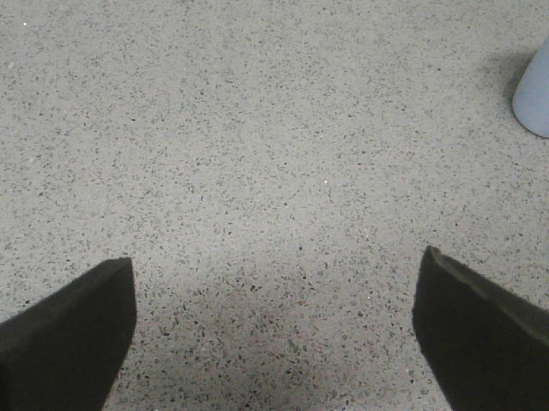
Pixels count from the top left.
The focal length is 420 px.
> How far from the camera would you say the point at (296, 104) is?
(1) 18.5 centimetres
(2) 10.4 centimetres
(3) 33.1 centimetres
(3) 33.1 centimetres
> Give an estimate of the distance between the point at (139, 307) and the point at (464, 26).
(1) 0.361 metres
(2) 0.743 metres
(1) 0.361 metres
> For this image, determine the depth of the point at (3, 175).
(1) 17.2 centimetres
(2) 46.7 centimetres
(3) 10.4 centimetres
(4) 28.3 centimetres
(4) 28.3 centimetres
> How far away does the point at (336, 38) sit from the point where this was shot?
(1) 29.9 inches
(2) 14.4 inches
(2) 14.4 inches
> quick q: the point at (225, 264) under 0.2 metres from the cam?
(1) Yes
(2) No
(2) No
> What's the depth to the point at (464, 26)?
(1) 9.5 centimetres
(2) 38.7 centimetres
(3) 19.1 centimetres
(2) 38.7 centimetres
